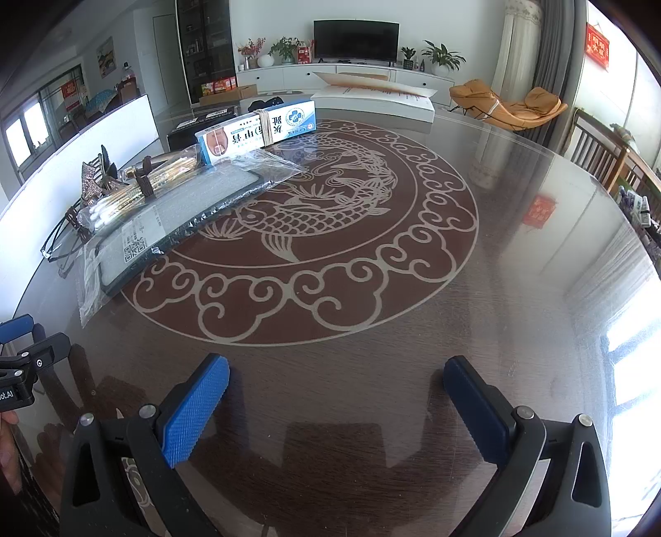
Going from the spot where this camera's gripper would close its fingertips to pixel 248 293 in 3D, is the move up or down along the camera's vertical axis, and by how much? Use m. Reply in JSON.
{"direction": "up", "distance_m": 0.031}

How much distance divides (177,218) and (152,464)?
17.5cm

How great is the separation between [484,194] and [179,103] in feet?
16.227

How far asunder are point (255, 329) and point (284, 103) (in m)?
0.263

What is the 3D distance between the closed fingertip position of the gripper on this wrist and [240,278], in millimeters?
72

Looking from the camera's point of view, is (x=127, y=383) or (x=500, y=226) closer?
(x=127, y=383)

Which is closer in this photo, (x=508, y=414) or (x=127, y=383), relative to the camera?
(x=508, y=414)

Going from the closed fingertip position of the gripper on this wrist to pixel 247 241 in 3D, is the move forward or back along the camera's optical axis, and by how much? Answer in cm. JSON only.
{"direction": "forward", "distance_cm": 3.5}

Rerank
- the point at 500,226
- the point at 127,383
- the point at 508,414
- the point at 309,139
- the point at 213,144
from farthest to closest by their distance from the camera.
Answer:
the point at 309,139 → the point at 213,144 → the point at 500,226 → the point at 127,383 → the point at 508,414

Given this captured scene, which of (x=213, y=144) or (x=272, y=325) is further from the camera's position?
(x=213, y=144)

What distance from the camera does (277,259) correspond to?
0.506ft

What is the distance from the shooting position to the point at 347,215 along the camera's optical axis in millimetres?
179

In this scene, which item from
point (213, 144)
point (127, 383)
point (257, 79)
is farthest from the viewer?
point (257, 79)

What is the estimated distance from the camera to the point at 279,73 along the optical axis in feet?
6.751

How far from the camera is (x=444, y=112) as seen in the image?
39.2 cm

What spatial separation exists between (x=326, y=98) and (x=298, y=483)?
1.542ft

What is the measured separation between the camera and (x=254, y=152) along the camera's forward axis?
23.0cm

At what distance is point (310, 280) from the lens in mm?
145

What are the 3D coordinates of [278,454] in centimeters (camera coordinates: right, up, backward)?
(-2.4, -7.4, -9.1)

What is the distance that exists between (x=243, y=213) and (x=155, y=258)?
0.076m

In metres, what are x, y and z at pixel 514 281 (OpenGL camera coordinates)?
(0.125, 0.002, -0.146)

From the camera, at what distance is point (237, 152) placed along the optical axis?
0.782ft

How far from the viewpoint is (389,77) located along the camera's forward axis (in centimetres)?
190.2

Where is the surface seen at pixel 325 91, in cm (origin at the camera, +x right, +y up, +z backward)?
(-1.7, 34.5, -36.0)

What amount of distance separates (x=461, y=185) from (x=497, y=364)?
6.89 inches

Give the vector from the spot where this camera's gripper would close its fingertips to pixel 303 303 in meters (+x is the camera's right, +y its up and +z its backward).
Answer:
(-0.018, 0.026, -0.006)

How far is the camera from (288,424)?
3.90 inches
